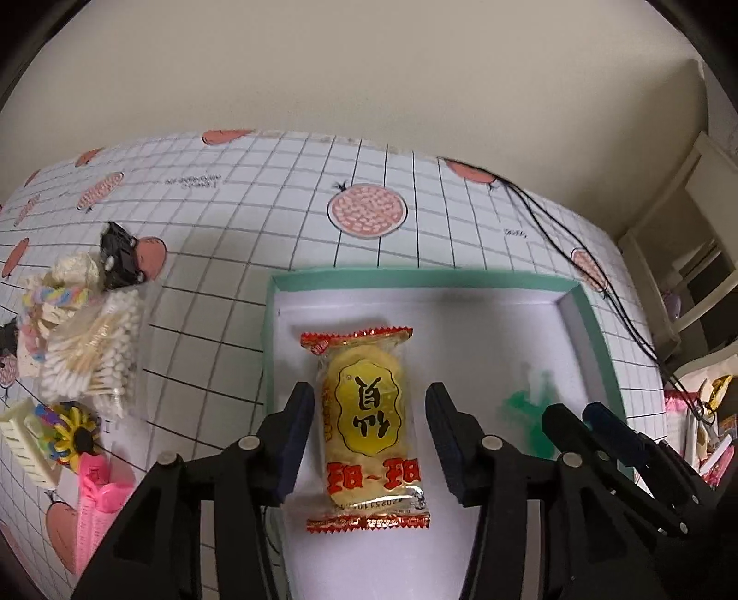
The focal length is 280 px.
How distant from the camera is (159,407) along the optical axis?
0.122 meters

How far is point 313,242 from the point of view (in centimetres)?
19.1

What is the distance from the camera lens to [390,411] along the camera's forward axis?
0.117 meters

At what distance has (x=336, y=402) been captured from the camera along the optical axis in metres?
0.116

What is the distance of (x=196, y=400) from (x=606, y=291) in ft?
1.270

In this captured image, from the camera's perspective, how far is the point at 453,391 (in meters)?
0.154

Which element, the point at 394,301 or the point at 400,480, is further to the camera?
the point at 394,301

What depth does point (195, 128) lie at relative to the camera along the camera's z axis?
0.259 metres

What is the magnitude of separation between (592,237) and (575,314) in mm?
200

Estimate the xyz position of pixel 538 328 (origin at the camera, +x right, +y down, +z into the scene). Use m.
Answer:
(0.129, 0.008, 0.187)

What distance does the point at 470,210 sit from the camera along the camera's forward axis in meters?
0.242

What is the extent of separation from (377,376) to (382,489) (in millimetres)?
50

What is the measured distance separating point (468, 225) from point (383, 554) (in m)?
0.250

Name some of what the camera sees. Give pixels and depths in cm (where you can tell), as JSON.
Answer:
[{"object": "black clip", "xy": [120, 261]}, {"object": "white comb", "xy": [23, 439]}, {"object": "yellow snack packet", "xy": [369, 416], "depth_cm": 11.5}, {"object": "pink clip", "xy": [99, 489]}]

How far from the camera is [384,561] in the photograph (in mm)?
104

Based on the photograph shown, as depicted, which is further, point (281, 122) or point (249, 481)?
point (281, 122)

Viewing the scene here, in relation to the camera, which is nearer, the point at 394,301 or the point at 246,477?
the point at 246,477

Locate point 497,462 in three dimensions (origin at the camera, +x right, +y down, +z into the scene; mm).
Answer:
(37, 41, 67)
